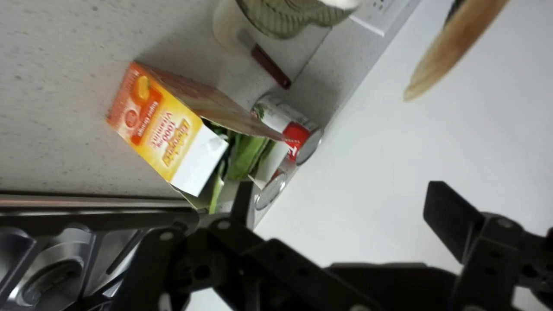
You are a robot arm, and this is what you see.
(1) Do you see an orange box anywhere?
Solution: Yes
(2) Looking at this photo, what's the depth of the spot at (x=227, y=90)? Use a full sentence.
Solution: The picture puts the spot at (x=227, y=90) at a depth of 43.5 cm.
